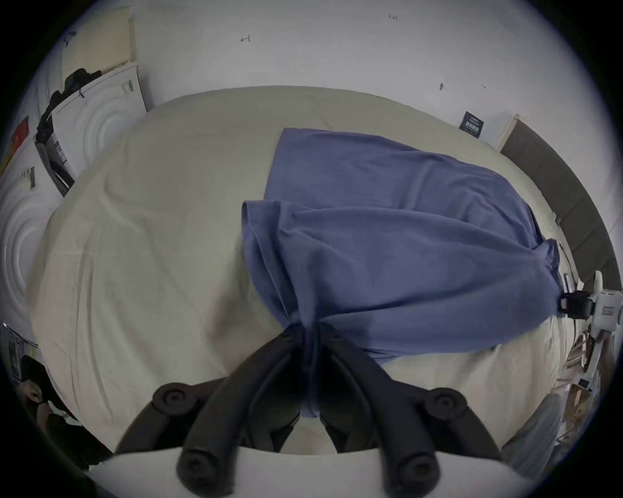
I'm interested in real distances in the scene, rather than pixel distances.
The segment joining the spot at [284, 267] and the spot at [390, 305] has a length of 8.8 centimetres.
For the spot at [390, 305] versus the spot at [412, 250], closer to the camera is the spot at [390, 305].
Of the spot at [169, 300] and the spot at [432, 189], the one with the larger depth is the spot at [432, 189].
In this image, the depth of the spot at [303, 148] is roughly 22.8 centimetres.
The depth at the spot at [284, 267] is 13.5 centimetres.
